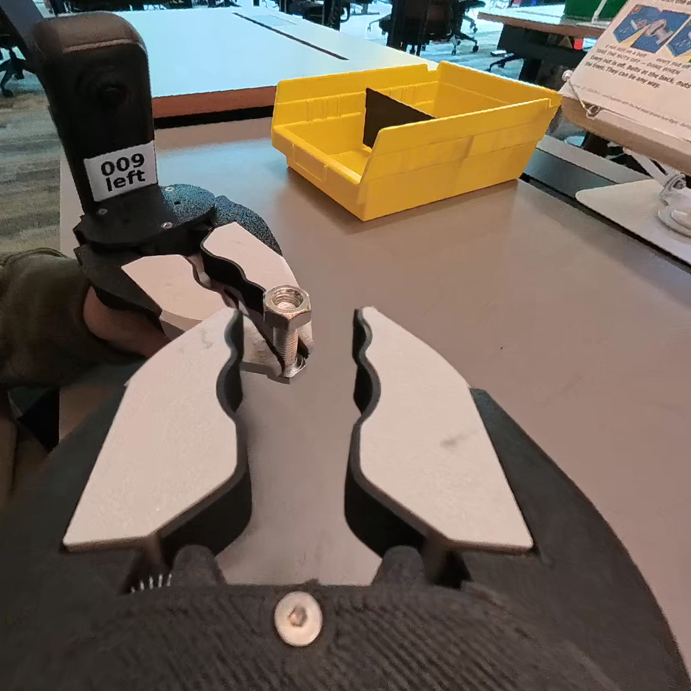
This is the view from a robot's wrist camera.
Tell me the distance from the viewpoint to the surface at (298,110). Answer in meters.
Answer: 0.527
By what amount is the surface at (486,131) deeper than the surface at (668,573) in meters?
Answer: 0.240
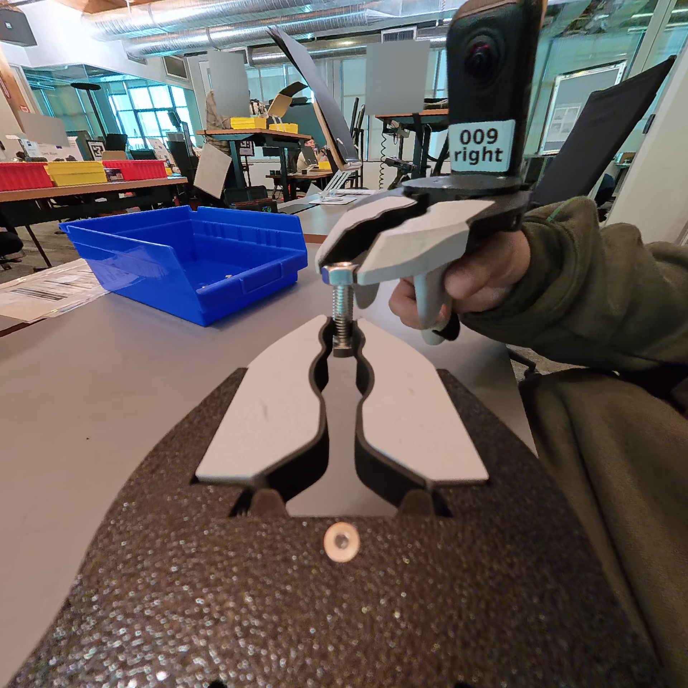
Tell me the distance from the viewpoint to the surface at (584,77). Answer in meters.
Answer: 1.290
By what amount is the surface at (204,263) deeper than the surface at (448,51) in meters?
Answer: 0.422
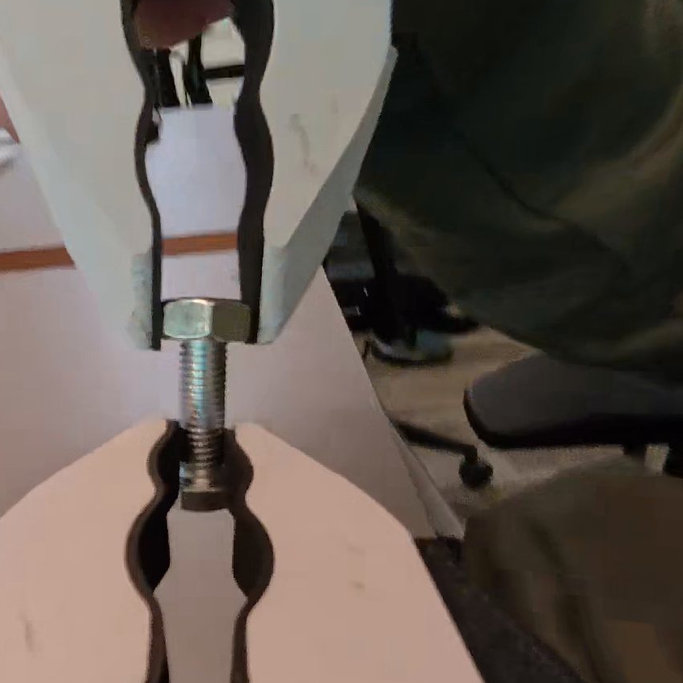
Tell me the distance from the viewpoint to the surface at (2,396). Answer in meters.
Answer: 0.381
